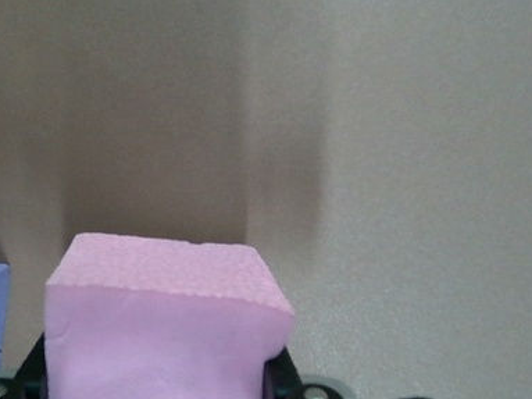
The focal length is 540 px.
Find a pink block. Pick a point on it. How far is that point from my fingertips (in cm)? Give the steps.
Where the fingertips would meet: pixel (165, 364), depth ~ 16.4 cm
Pink block: pixel (164, 328), depth ~ 12.3 cm
Forward = object depth - fingertip depth = 12.3 - 16.4 = -4.1 cm
Right of the fingertips ~ 0.2 cm
Down from the fingertips ~ -2.4 cm
Straight-line distance = sqrt(forward**2 + right**2 + down**2) = sqrt((-4.1)**2 + 0.2**2 + (-2.4)**2) = 4.8 cm
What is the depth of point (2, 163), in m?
0.20
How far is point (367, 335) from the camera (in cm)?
19.2
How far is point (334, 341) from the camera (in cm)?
19.3
